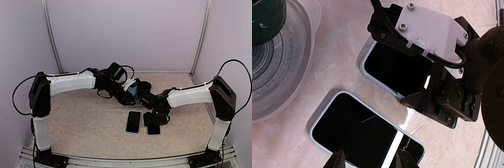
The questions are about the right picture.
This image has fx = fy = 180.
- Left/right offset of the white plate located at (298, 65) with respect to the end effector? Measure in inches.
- 3.4 in left
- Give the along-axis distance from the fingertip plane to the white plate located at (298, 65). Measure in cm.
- 12.4 cm
